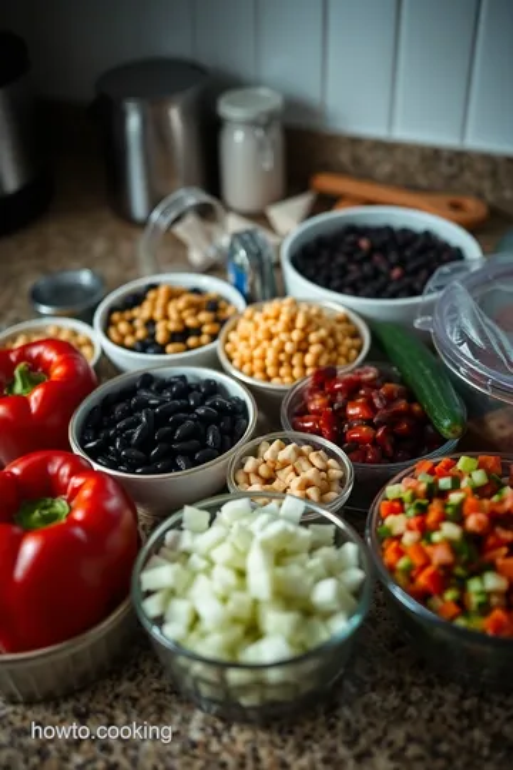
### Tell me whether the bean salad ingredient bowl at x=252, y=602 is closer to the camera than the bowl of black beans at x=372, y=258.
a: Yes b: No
a: Yes

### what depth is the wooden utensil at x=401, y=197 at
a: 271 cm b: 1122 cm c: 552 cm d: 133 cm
d: 133 cm

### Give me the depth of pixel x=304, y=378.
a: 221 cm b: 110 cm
b: 110 cm

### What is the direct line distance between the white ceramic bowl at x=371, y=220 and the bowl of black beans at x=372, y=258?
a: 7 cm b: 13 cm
a: 7 cm

